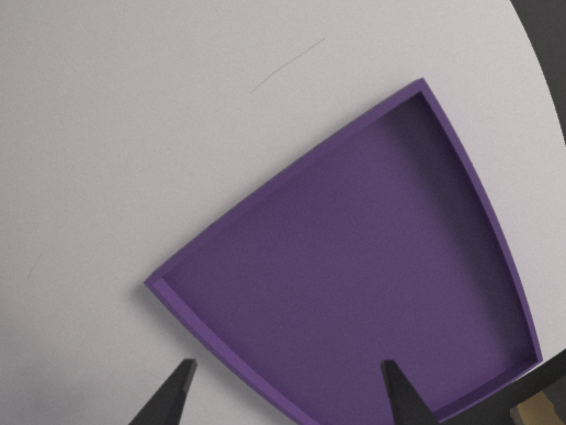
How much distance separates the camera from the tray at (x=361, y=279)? 20.3 cm.
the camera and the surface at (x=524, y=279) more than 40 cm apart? No.
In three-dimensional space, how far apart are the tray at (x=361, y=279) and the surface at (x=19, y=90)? 32.2 cm.
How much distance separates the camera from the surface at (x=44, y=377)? 30.3 cm.
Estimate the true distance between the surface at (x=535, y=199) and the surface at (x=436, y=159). 9.1 cm.
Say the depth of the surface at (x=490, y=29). 14.6 cm.
